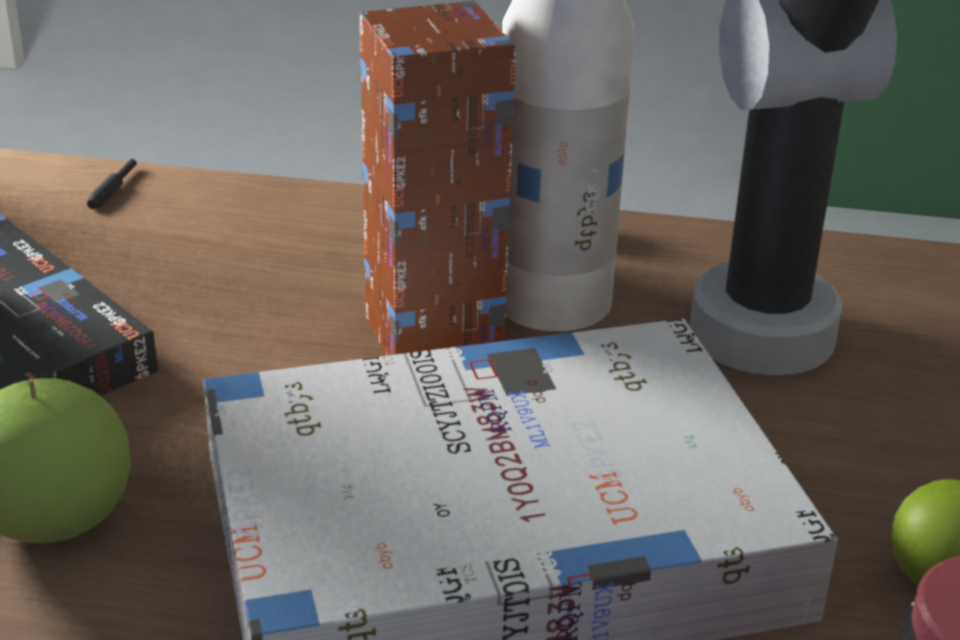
What distance is the plug at pixel column 109, row 186 from the camera at?

around 105.6 centimeters

If I drew a straight line from the box at pixel column 512, row 496 to point column 581, row 566, how long would it be?

around 5.7 centimeters

Check whether the distance from the camera to point column 191, row 311 is below 40 centimeters.

no

